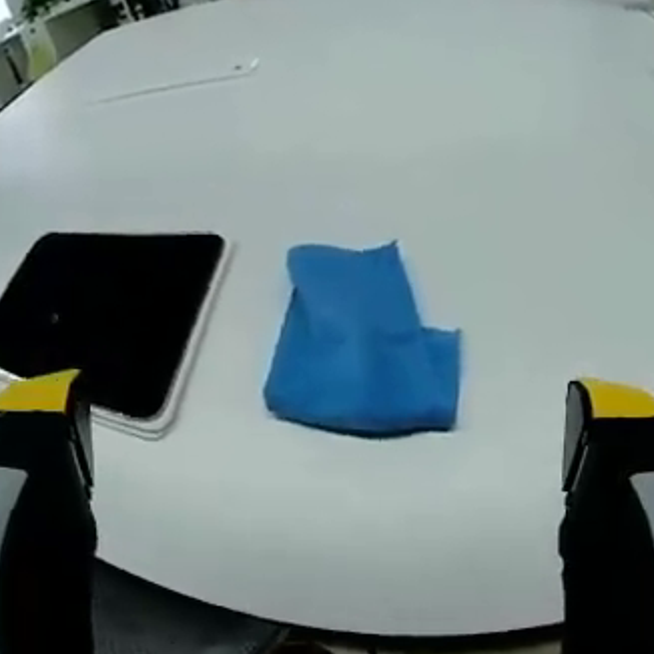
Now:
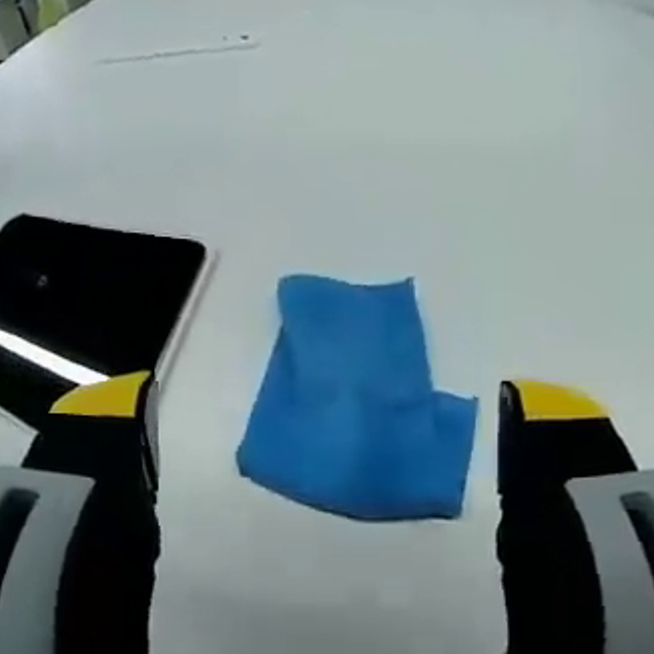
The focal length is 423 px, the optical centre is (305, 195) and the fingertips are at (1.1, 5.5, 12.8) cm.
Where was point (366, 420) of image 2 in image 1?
[368, 356]
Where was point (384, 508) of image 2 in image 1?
[390, 425]
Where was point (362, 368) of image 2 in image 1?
[362, 314]
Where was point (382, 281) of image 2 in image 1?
[373, 246]
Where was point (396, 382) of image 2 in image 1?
[390, 322]
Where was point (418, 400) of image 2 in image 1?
[410, 335]
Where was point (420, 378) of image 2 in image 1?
[410, 317]
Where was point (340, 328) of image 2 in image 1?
[342, 284]
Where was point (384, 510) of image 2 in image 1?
[390, 426]
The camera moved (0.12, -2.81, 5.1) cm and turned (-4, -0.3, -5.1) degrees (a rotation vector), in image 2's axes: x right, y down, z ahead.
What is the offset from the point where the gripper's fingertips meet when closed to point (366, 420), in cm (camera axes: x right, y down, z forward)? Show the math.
In image 1: (368, 356)
Lens distortion: too large to triangulate
Estimated depth ≈ 16.8 cm
Right of the camera ≈ 2.7 cm
Down from the camera ≈ 10.0 cm
From the fingertips = (right, down, depth) - fingertips = (2.7, 10.0, 16.8) - (1.1, 5.5, 12.8) = (1.6, 4.5, 4.0) cm
Between the fingers? no
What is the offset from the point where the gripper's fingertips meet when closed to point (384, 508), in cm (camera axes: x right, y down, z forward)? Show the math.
In image 1: (390, 425)
Lens distortion: too large to triangulate
Estimated depth ≈ 14.0 cm
Right of the camera ≈ 3.3 cm
Down from the camera ≈ 13.2 cm
From the fingertips = (right, down, depth) - fingertips = (3.3, 13.2, 14.0) - (1.1, 5.5, 12.8) = (2.2, 7.7, 1.2) cm
Between the fingers? no
